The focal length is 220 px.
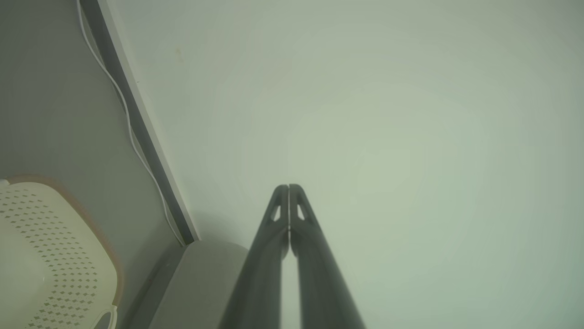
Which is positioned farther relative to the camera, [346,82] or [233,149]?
[233,149]

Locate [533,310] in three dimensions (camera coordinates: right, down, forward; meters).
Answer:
(1.203, 0.694, 1.015)

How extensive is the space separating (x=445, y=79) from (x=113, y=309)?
900 millimetres

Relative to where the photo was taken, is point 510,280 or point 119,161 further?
point 510,280

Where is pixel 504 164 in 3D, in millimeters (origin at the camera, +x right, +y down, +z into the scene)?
(656, -28, 661)

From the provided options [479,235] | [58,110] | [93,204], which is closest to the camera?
[58,110]

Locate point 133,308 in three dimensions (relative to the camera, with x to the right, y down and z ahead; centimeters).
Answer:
(-47.0, 39.5, 61.8)

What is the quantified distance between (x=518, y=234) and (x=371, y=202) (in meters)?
0.586

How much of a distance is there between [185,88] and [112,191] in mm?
349

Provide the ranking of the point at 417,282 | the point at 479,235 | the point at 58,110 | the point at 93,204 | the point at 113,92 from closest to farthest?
the point at 58,110 → the point at 93,204 → the point at 113,92 → the point at 479,235 → the point at 417,282

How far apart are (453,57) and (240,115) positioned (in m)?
0.576

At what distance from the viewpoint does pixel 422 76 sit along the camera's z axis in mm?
562

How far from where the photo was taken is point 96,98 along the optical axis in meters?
0.550

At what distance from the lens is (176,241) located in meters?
0.879

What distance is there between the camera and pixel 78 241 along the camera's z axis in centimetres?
37.7

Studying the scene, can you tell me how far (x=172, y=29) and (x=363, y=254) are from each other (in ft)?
3.254

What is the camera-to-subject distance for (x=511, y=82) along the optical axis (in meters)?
0.550

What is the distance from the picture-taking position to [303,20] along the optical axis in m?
0.516

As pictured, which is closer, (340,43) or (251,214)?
(340,43)

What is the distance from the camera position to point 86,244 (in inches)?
15.03

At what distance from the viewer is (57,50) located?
0.448 meters

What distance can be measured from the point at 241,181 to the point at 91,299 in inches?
18.87

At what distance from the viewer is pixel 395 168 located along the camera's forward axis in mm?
704
